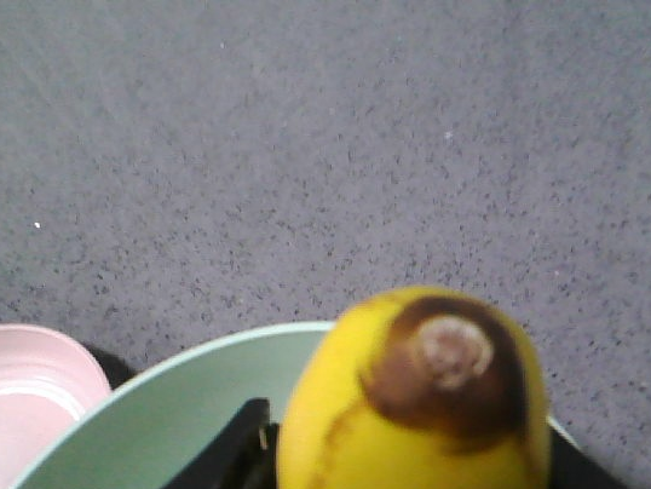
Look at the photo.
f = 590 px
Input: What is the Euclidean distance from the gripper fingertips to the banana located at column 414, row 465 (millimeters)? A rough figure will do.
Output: Roughly 51mm
